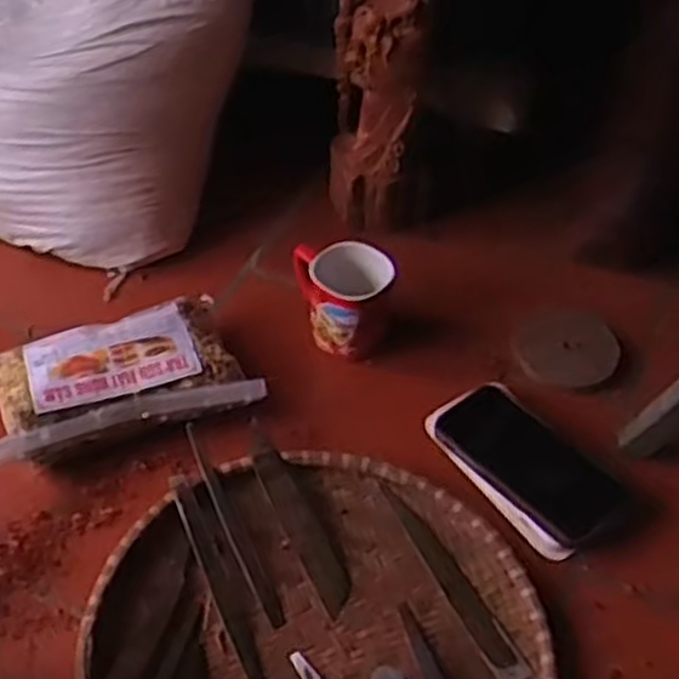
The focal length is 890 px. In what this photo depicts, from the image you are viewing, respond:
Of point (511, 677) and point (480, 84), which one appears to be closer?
point (511, 677)

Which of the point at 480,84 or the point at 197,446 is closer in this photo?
the point at 197,446

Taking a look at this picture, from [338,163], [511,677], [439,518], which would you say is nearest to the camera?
[511,677]

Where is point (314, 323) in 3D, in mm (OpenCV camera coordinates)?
(-25, -16, 869)

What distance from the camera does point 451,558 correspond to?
28.52 inches

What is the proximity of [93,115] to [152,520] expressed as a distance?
417 millimetres

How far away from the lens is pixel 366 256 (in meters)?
0.84

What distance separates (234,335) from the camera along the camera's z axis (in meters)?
0.90

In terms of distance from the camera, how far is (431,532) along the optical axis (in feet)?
2.42

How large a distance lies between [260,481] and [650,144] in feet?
1.60

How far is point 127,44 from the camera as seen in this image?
86.4 cm

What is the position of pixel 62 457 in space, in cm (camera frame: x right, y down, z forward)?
(-24.1, 10.3, 75.7)

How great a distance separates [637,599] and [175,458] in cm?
39.1

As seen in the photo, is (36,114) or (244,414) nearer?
(244,414)

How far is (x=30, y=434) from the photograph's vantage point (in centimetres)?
73.5

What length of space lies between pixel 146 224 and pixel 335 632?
459 mm

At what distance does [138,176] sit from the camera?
90.1 centimetres

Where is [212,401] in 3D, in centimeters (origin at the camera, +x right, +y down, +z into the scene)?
(-11.1, 5.5, 77.4)

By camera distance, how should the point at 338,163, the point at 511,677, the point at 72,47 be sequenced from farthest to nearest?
1. the point at 338,163
2. the point at 72,47
3. the point at 511,677

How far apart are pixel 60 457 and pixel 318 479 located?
0.22 meters

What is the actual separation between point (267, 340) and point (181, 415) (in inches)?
5.61

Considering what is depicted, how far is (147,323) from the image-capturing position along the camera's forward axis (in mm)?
809

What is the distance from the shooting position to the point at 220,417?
78.2cm
